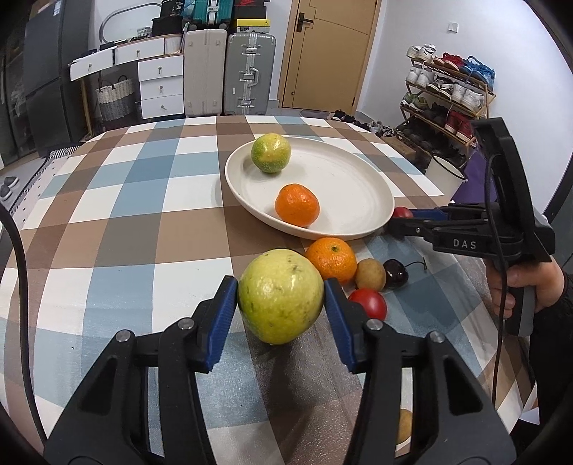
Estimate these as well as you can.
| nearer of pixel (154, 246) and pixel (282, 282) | pixel (282, 282) |
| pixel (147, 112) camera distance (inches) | 50 |
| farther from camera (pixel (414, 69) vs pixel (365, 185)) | pixel (414, 69) |
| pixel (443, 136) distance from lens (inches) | 46 |
